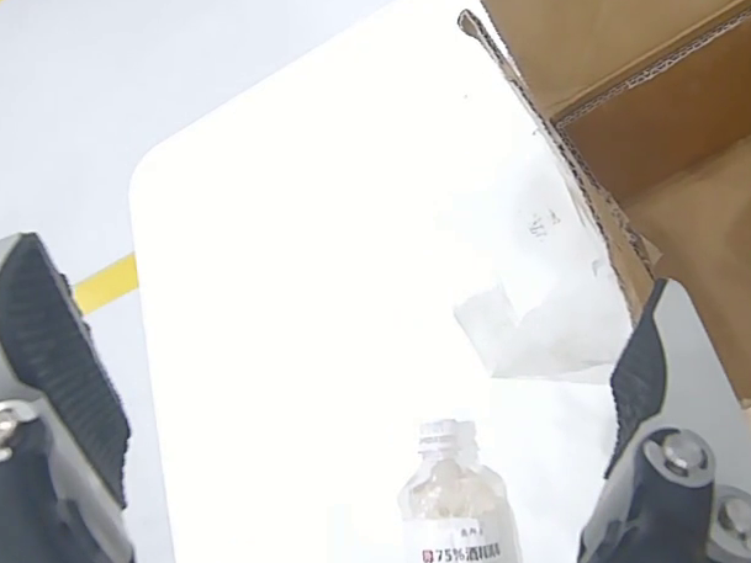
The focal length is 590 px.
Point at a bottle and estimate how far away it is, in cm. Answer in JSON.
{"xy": [458, 527], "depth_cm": 42.7}
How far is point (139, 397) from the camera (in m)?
1.393
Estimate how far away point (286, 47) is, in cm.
150.6
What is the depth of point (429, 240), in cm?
49.9
